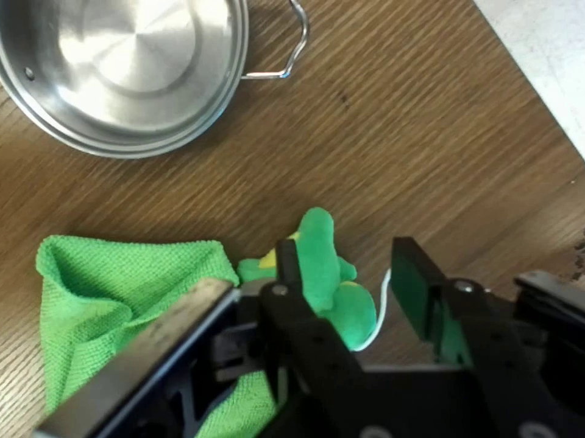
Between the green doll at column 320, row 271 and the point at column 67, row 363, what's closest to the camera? The green doll at column 320, row 271.
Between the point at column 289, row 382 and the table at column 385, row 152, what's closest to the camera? The point at column 289, row 382.
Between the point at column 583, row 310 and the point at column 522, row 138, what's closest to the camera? The point at column 583, row 310.
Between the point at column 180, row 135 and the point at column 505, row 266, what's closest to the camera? The point at column 180, row 135.
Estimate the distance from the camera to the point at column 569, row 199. ~23.5 cm.
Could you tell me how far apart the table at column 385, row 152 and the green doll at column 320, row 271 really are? ~7.3 cm.
